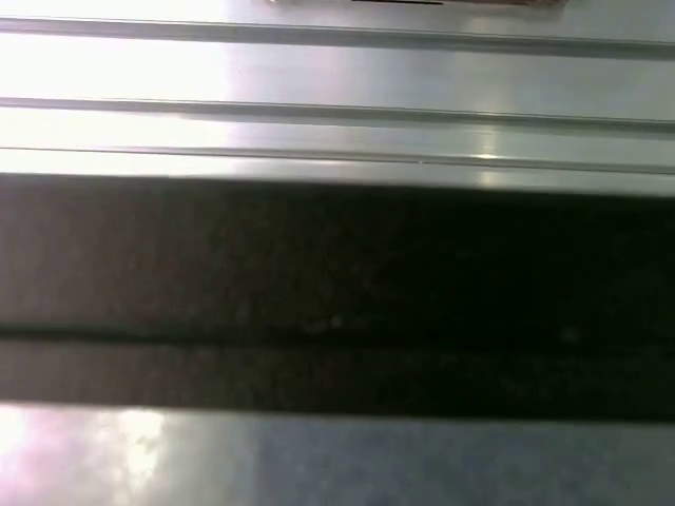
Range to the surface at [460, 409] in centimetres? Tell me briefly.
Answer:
Close to 18.8 cm.
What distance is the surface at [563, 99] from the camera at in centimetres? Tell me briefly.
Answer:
Depth: 20.3 cm.
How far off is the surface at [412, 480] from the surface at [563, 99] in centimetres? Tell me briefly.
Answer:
About 18.9 cm.
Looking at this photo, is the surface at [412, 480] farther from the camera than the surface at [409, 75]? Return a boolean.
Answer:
false
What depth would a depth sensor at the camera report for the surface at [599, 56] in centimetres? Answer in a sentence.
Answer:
It's 20.4 cm away.
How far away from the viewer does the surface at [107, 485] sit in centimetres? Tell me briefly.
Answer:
16.3 cm or so.
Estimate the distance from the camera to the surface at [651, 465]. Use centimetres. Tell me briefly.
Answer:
Approximately 16.7 cm.
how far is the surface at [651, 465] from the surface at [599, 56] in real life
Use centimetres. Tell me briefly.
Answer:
Somewhere around 18.7 cm.
